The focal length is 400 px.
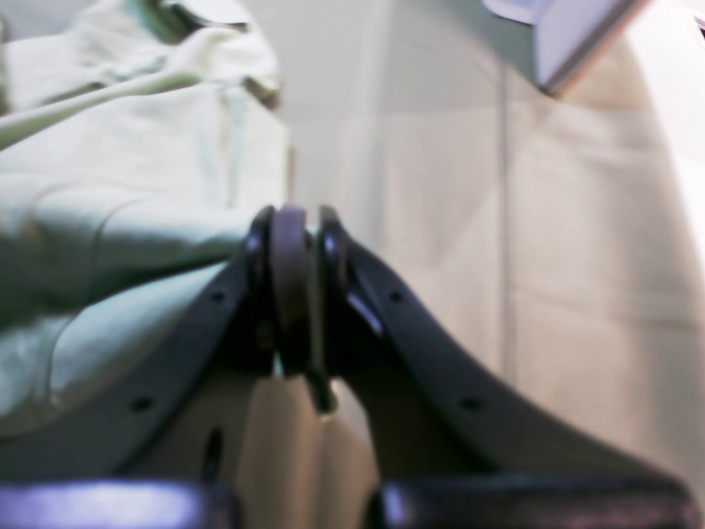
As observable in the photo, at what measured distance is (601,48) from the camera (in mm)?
369

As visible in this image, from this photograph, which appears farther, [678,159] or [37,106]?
[678,159]

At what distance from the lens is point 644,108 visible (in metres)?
0.42

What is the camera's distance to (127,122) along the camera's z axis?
0.27 metres

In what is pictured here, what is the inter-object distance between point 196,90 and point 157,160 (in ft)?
0.20

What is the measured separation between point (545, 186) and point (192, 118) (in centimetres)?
29.4

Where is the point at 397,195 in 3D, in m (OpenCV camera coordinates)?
(0.034, -0.054, 0.323)

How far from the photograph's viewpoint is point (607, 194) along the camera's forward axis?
1.222ft

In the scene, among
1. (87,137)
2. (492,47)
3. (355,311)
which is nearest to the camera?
(355,311)

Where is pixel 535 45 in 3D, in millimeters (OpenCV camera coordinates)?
(186, -225, 433)

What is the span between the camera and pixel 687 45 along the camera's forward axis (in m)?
0.55

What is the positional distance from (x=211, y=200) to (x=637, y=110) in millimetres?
414

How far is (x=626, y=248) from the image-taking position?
0.35m

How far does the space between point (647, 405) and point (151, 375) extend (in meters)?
0.36

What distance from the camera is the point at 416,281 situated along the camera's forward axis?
11.74 inches

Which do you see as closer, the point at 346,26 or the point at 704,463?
the point at 704,463

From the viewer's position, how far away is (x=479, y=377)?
0.07m

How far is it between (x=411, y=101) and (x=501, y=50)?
0.438 ft

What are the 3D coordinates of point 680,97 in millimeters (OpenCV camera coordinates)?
(369, -190, 493)

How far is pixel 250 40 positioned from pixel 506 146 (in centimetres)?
24.0

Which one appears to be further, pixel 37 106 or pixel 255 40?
pixel 255 40

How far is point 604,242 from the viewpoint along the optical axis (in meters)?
0.35

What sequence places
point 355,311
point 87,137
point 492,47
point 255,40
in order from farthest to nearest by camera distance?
point 492,47, point 255,40, point 87,137, point 355,311
